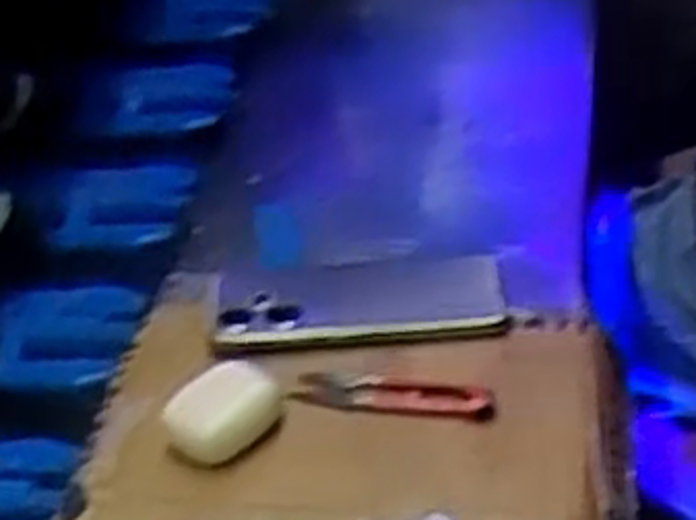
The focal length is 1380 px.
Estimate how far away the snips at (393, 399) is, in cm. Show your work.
Edge pixels: (295, 386), (495, 405)
Actual size ≈ 10.2 cm
Size in pixels = √((495 − 295)² + (405 − 386)²) = 201 px
Depth = focal length × actual size / size in pixels = 1380 × 10.2 / 201 = 70.0 cm
